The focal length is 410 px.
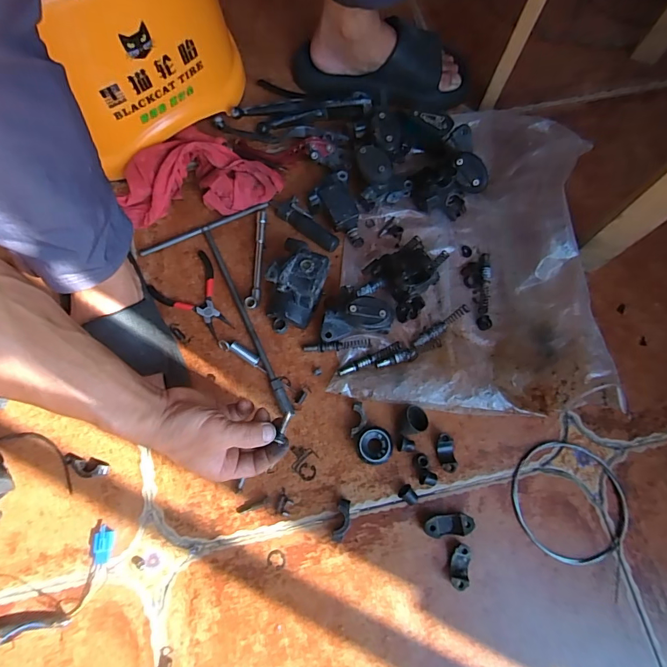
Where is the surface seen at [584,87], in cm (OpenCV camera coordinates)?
(38.2, -37.3, 62.4)

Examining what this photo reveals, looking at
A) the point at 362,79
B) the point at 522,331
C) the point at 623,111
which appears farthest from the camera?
the point at 623,111

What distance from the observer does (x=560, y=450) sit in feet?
1.57

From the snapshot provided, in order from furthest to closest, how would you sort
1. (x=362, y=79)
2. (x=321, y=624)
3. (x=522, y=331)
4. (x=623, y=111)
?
1. (x=623, y=111)
2. (x=362, y=79)
3. (x=522, y=331)
4. (x=321, y=624)

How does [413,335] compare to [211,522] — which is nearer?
[211,522]

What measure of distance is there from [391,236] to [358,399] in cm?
22.3

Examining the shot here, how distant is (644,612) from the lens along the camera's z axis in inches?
17.08

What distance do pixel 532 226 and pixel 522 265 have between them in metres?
0.05

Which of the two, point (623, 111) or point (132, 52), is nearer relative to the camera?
point (132, 52)

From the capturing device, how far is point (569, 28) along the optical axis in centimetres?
64.3

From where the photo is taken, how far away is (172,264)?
0.54 metres

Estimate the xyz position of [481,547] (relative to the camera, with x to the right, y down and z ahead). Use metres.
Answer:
(0.162, 0.234, 0.450)

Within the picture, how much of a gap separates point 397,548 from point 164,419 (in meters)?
0.28

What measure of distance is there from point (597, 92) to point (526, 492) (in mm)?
588

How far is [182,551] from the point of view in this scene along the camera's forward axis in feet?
1.46

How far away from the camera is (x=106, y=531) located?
44.2 centimetres

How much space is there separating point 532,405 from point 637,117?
49.7cm

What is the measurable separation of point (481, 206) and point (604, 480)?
366 mm

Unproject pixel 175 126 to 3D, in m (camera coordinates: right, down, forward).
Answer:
(-0.213, -0.278, 0.554)

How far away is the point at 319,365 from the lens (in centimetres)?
50.7

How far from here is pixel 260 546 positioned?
0.45 metres

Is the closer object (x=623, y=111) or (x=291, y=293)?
(x=291, y=293)

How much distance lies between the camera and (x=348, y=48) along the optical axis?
1.814ft
